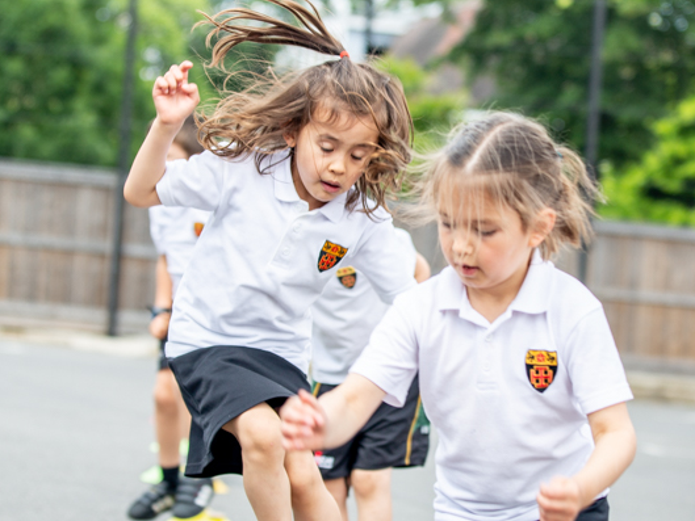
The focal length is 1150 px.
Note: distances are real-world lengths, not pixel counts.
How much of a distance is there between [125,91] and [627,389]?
10572mm

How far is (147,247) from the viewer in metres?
13.2

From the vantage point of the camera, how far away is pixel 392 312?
106 inches

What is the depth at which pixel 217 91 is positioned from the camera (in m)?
3.77

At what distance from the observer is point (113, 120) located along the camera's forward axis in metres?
23.2

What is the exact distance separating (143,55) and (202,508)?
24419 mm

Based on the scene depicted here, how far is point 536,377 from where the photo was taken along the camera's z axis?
2581mm

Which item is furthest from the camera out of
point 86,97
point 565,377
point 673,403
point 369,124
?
point 86,97

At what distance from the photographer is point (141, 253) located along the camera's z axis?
1319 centimetres

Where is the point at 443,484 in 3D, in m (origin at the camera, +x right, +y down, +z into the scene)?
(0.23, 0.54, 2.74)

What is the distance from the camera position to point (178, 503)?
5.39 m

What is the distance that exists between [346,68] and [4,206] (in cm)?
1063

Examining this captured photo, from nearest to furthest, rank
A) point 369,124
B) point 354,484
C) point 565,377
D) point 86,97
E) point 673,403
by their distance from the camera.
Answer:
1. point 565,377
2. point 369,124
3. point 354,484
4. point 673,403
5. point 86,97

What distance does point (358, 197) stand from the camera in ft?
11.4

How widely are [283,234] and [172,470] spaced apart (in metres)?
2.44

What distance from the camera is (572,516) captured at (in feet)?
7.28

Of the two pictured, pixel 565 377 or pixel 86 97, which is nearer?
pixel 565 377

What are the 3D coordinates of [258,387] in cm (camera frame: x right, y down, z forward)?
(-25, 35, 316)

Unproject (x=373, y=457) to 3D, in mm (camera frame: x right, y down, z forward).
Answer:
(96, 721, 4176)

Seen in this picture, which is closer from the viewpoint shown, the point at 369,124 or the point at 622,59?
the point at 369,124

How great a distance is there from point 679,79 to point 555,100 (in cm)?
164

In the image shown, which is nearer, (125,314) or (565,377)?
(565,377)

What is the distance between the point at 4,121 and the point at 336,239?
50.9 ft
